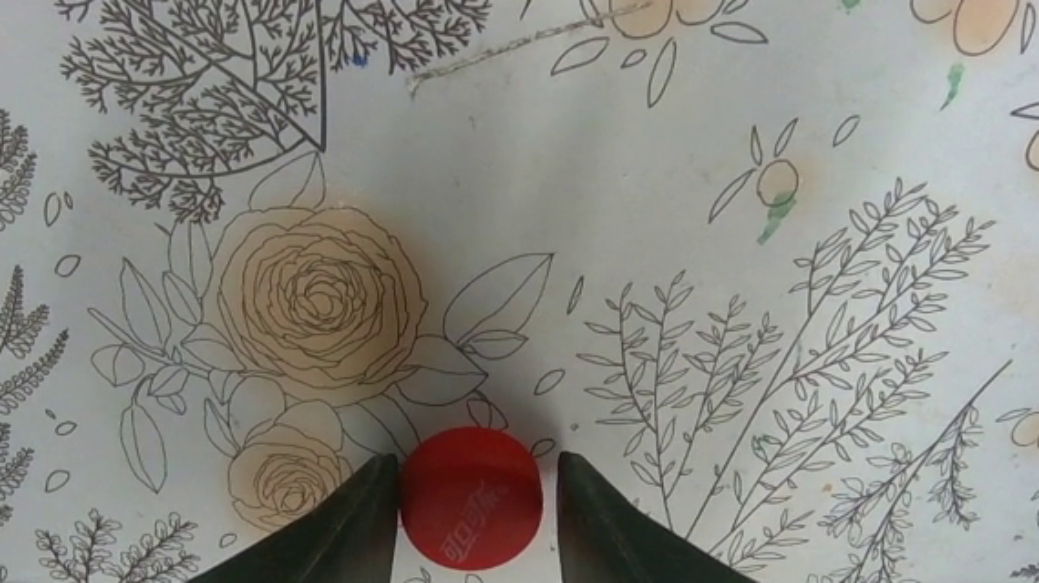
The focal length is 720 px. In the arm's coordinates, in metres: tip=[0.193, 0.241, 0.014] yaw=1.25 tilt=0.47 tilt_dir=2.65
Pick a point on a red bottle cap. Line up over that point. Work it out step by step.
Red bottle cap: at (471, 483)
Spot straight below the gripper: (475, 469)
Error right in the image ≈ -0.001 m
Error up in the image ≈ 0.001 m
Image right, in the arm's axes = (cos(yaw), sin(yaw)) = (cos(1.25), sin(1.25)) = (0.315, 0.949)
Image up, in the arm's axes = (-sin(yaw), cos(yaw)) = (-0.949, 0.315)
Move = error right × image right + error up × image up = -0.001 × (0.315, 0.949) + 0.001 × (-0.949, 0.315) = (-0.001, -0.001) m
Target = tip + move = (0.193, 0.241) + (-0.001, -0.001) = (0.192, 0.240) m
Length of the move = √((-0.001)² + (-0.001)²) = 0.001 m
Lined up already (within 0.02 m)? 0.001 < 0.02, so yes
